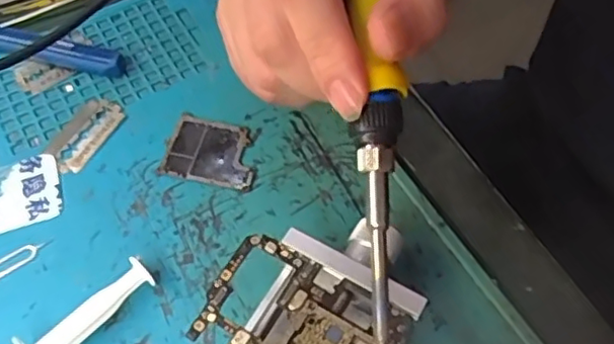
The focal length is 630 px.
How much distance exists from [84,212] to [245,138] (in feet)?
0.260

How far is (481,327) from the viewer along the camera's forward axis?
0.804 ft

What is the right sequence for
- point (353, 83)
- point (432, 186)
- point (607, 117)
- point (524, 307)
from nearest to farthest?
point (353, 83) → point (524, 307) → point (432, 186) → point (607, 117)

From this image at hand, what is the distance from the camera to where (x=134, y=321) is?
0.821 ft

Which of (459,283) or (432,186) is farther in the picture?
(432,186)

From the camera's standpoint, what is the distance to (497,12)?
1.436 metres

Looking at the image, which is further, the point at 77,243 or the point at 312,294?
the point at 77,243

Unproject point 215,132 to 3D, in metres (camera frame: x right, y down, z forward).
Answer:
(-0.043, -0.019, 0.296)

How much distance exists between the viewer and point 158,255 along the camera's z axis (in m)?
0.265

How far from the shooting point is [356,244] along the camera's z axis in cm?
24.3

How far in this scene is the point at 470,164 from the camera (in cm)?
28.6

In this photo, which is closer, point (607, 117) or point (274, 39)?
point (274, 39)

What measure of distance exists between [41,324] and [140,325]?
40 millimetres

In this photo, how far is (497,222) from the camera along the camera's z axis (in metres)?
0.272

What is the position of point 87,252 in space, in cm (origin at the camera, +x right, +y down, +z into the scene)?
(-9.3, 3.4, 26.6)

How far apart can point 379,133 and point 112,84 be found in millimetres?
162

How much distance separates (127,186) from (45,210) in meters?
0.037

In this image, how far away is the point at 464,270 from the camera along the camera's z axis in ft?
0.847

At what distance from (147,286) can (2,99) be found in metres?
0.132

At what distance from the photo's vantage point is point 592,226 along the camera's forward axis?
356 millimetres

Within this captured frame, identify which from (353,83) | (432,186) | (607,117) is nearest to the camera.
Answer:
(353,83)

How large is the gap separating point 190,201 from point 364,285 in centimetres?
9.5

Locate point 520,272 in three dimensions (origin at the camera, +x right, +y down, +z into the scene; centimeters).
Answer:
(8.8, 4.2, 25.9)
